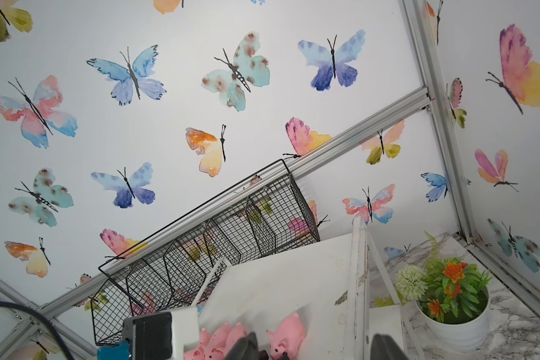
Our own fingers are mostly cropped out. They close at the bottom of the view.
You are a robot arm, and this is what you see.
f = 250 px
Horizontally, the pig at [286, 339] is offset from the gripper to the left.
Along the gripper's pointing direction, the pig at [286, 339] lies ahead of the fingertips by 123 mm.
